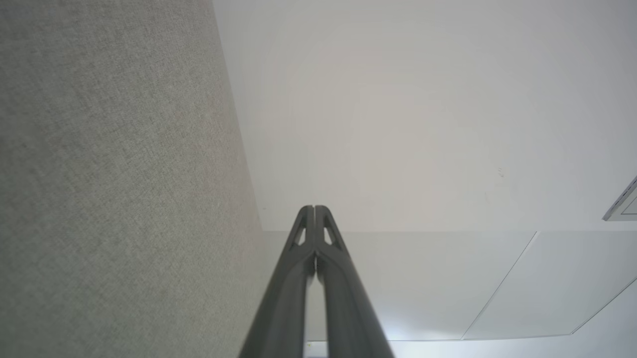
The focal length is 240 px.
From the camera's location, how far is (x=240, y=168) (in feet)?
1.250

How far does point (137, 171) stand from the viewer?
0.168 m

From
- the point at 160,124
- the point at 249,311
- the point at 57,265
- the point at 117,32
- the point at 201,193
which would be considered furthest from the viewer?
the point at 249,311

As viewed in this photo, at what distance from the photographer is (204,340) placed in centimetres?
25.5

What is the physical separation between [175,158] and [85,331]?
13.1 centimetres

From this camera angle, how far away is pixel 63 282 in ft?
0.390

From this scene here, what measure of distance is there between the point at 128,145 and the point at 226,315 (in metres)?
0.255

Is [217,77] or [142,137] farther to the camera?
[217,77]

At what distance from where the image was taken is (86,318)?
0.131 m

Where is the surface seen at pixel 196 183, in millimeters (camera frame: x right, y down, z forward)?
(-122, 13, 244)

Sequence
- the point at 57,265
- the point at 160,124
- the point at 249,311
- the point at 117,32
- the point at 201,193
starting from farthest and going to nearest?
the point at 249,311
the point at 201,193
the point at 160,124
the point at 117,32
the point at 57,265

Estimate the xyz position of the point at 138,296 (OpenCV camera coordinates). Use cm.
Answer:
(-12.8, 9.0, 16.8)

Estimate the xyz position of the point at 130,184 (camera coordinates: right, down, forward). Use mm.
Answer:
(-127, 10, 162)

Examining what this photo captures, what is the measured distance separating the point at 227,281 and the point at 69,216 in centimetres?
22.9

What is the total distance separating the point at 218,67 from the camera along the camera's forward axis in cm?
31.6

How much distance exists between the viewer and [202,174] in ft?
0.841

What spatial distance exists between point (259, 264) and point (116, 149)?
38.4 cm

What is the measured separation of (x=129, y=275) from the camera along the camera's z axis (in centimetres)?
16.0

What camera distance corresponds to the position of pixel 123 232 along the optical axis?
156 mm

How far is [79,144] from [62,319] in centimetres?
9.3

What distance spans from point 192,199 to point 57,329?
13.3 centimetres

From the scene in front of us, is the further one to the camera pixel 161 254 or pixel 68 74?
pixel 161 254
